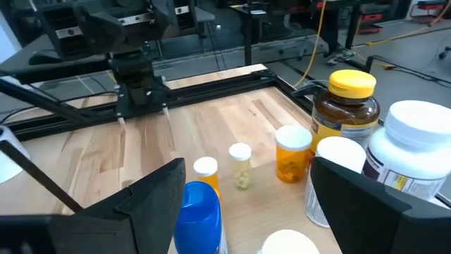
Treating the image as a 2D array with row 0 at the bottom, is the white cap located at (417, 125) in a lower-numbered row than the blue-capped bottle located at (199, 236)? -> no
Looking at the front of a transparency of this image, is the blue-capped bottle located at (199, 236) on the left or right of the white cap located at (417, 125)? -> left
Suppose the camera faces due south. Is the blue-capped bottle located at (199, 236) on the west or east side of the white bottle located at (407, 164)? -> east
